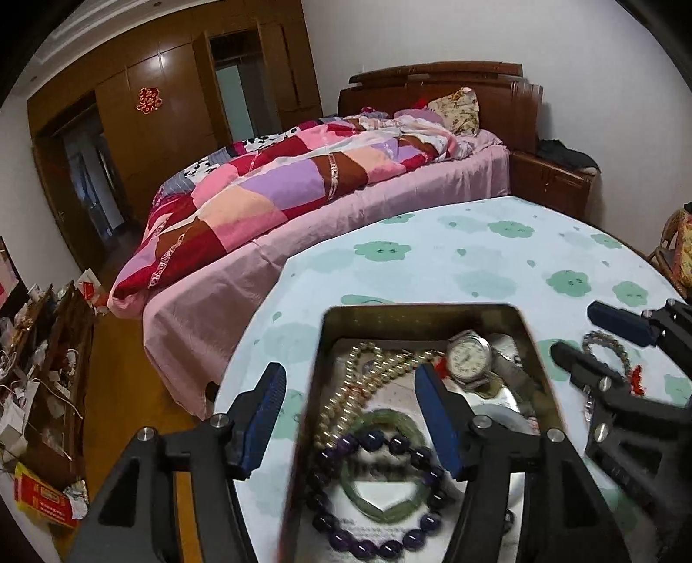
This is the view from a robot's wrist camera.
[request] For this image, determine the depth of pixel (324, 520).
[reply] It's 0.101 meters away.
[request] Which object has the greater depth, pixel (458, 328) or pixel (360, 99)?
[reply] Pixel (360, 99) is farther.
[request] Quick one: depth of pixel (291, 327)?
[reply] It's roughly 0.242 meters from the lens.
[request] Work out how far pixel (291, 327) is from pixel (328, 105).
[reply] Roughly 3.546 meters in a straight line.
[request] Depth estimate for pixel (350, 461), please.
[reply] 0.127 meters, roughly.
